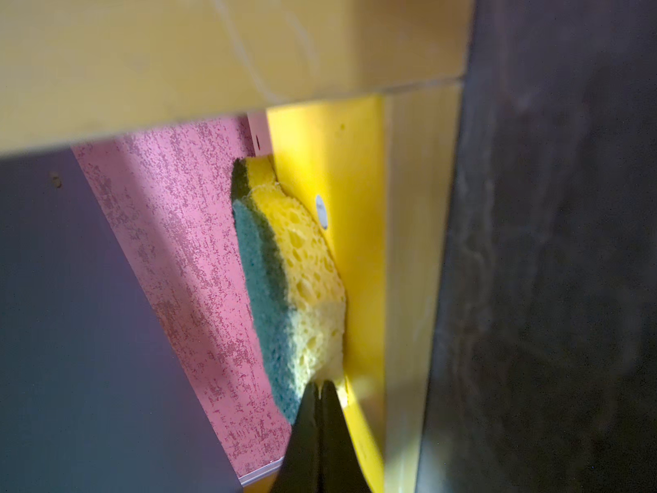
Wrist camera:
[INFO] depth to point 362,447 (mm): 99
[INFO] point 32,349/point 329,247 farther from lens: point 32,349
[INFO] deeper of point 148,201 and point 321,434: point 148,201
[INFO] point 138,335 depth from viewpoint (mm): 215
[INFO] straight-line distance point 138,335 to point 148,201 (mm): 189
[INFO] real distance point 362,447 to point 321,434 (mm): 37
